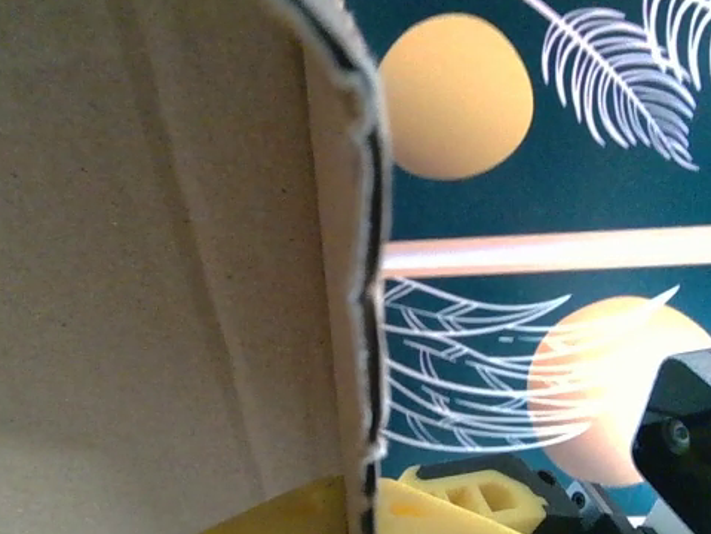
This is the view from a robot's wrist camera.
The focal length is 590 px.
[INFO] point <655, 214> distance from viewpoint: 26 inches
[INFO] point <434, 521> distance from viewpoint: 3 inches
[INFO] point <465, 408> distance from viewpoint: 28 inches
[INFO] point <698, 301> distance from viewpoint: 26 inches
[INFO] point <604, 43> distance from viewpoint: 25 inches
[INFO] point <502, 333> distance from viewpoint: 27 inches
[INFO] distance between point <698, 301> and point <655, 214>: 4 inches
